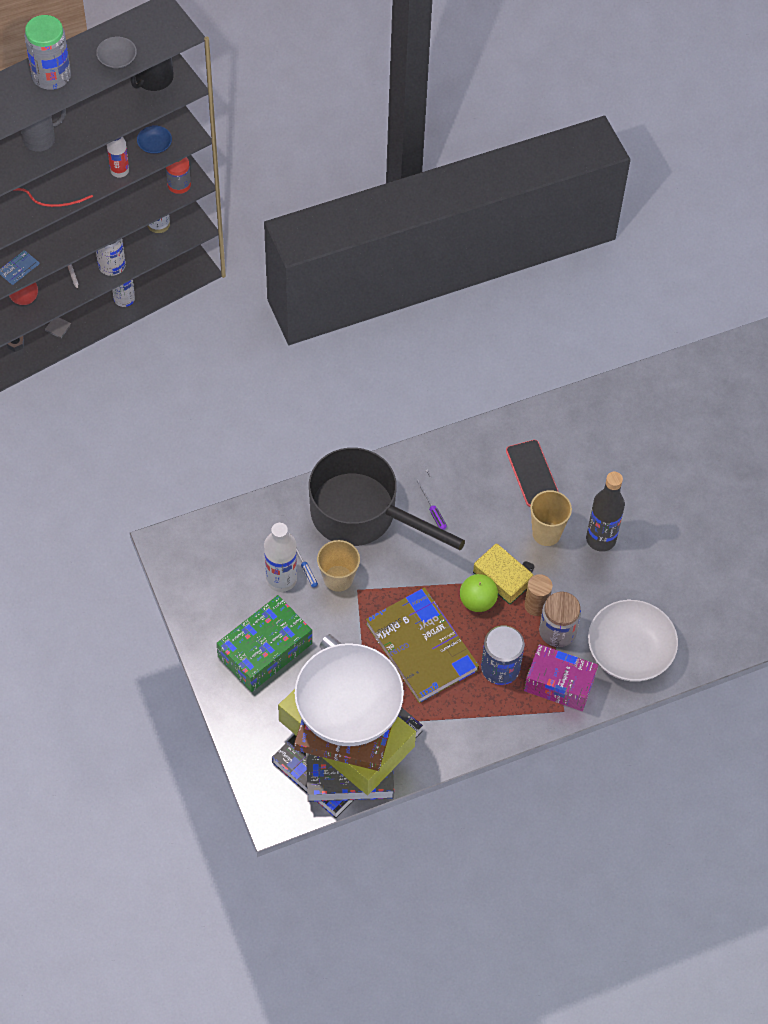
> Is it the case that the can at <502, 655> lies farther from the camera than pixel <90, 889>? True or false?
false
> Is it the case that the box at <264, 643> lies farther from the camera than pixel <169, 386>? True or false?
false
> Is it the case that pixel <767, 701> lies farther from the camera than pixel <150, 570>? True or false?
true
> Is it the case that pixel <349, 485> lies farther from the camera than pixel <231, 315>? True or false?
false
> What depth does the camera see the cup at <549, 516> at? (in feet) Just the number.
14.1
> How far apart are pixel <90, 889> and the box at <264, 643> in real space, point to point? (in feet) Just the number.
3.1
> Give an estimate of the distance between the can at <502, 655> and pixel <150, 570>. (in feet) Just the number.
2.3
> Need depth of pixel <329, 785> from the camera. (in feet) Just the number.
13.0
